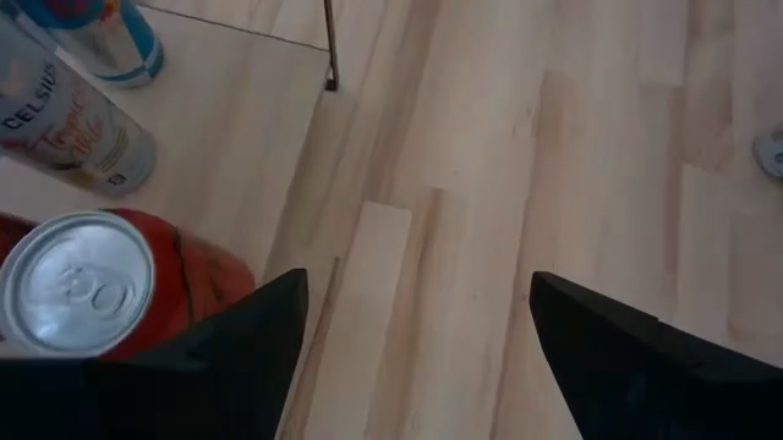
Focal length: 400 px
Prompt: To centre the red can at (113,280) in the shot, which way should the camera pan, right or left?
Response: left

Prompt: Which side should I shove the red can at (113,280) from, left or right, so it slides out of the frame across the closer side edge?
Response: right

